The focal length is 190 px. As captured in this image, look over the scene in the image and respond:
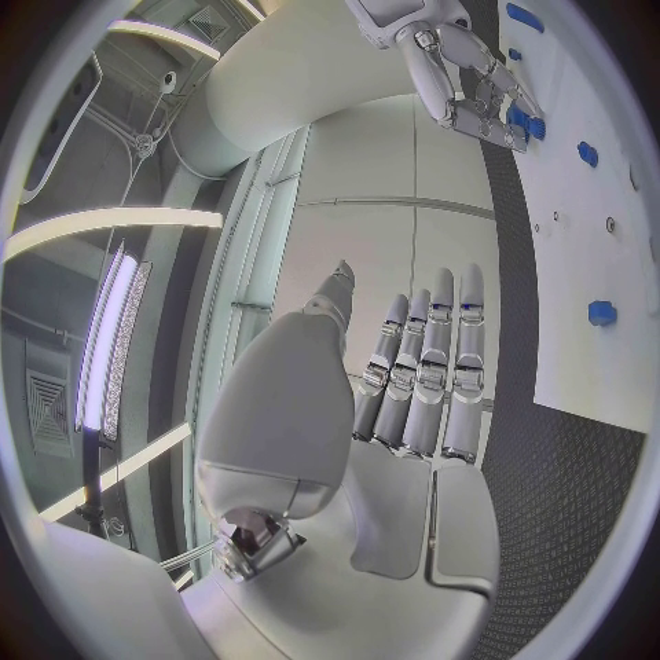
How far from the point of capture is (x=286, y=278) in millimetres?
1243

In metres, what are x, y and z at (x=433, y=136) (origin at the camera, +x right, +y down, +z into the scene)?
(0.663, -1.047, 0.898)

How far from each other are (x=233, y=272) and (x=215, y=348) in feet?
2.15

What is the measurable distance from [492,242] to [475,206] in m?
0.19

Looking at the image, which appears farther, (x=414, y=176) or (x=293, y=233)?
(x=293, y=233)

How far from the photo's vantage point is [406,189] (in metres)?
0.96

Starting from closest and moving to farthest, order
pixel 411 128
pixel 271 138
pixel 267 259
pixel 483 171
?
pixel 483 171 < pixel 411 128 < pixel 271 138 < pixel 267 259

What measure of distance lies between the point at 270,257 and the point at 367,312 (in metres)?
1.19

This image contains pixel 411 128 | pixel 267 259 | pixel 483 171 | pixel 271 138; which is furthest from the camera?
pixel 267 259

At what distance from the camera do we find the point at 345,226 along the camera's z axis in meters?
1.10

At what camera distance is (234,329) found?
6.034 ft

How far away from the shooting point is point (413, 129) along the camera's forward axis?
954 millimetres

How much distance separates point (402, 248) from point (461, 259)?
0.32 meters

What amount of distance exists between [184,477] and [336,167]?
2.68m

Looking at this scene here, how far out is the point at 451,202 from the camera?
33.54 inches

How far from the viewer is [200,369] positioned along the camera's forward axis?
1.59 m

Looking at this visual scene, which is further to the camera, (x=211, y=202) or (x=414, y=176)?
(x=211, y=202)

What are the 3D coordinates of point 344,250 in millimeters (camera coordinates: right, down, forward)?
(59, -389, 1090)

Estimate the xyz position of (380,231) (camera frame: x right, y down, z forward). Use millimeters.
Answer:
(262, -463, 1010)

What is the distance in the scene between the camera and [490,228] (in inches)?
29.95

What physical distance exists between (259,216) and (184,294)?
3.537 feet

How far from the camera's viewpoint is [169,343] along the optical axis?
154.9 centimetres

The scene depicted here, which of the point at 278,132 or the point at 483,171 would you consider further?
the point at 278,132
